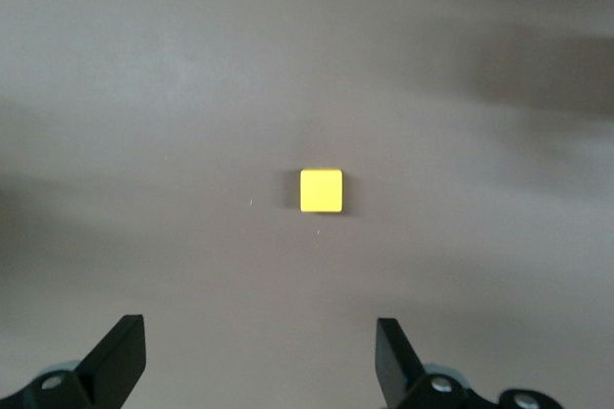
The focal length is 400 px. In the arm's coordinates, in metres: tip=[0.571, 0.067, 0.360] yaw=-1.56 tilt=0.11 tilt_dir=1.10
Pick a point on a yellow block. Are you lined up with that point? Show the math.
Yellow block: pixel (320, 183)
Where the gripper would land: (306, 211)
Gap right in the image ≈ 0.019 m
Gap up in the image ≈ 0.041 m
Image right, in the arm's axes = (cos(yaw), sin(yaw)) = (cos(-1.56), sin(-1.56)) = (0.011, -1.000)
Image up, in the arm's axes = (-sin(yaw), cos(yaw)) = (1.000, 0.011)
Move = gap right × image right + gap up × image up = 0.019 × (0.011, -1.000) + 0.041 × (1.000, 0.011) = (0.041, -0.019) m
Target = tip + move = (0.571, 0.067) + (0.041, -0.019) = (0.612, 0.048) m
Length of the move = √(0.041² + (-0.019)²) = 0.045 m
Lined up (within 0.02 m)? 0.045 ≥ 0.02, so no
